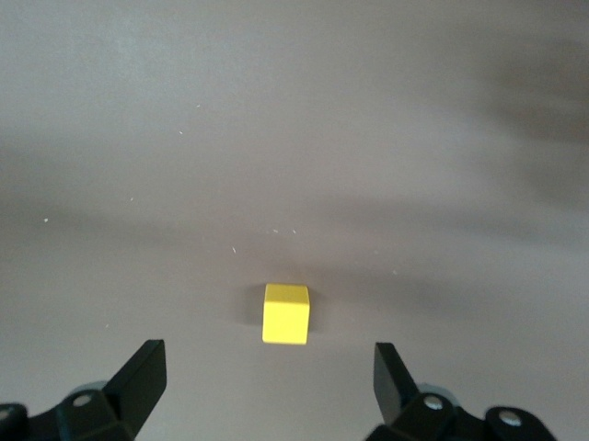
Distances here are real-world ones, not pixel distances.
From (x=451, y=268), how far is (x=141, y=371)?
0.387m

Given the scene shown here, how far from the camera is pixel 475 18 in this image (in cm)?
35.9

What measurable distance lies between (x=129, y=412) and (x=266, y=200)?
0.302 metres

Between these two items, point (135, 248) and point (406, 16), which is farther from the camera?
point (135, 248)

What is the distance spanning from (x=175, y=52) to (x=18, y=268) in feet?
1.044

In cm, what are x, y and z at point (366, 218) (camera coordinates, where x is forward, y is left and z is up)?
(41.2, -8.1, 0.4)

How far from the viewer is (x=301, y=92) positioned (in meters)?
0.377

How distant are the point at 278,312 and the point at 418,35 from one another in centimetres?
32.6

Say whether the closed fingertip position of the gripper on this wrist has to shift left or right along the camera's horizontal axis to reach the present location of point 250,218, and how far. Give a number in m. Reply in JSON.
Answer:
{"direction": "left", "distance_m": 0.042}

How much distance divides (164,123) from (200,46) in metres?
0.089

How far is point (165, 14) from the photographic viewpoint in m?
0.357

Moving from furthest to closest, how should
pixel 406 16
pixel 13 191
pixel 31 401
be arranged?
pixel 31 401
pixel 13 191
pixel 406 16

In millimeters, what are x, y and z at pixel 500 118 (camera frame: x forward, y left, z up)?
(384, -221, 113)

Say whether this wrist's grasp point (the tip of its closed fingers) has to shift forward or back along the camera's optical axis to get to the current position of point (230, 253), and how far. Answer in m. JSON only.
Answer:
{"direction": "forward", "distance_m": 0.258}

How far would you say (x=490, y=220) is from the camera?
413 millimetres

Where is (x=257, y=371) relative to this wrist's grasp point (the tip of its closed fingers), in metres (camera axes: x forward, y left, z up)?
(0.300, 0.041, -0.136)

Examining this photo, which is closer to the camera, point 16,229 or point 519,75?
point 519,75

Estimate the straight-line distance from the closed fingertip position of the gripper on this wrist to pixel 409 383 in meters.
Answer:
0.068

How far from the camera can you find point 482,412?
48.2cm

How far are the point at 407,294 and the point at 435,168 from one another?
15.5 cm

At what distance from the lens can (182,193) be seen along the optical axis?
403mm

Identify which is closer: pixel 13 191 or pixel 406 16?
pixel 406 16

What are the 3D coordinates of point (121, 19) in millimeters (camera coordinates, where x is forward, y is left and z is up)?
(358, 179, 206)

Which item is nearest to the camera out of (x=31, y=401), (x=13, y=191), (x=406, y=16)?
(x=406, y=16)

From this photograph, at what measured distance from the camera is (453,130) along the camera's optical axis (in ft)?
1.271

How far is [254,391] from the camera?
472 mm

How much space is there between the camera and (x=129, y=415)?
0.118 metres
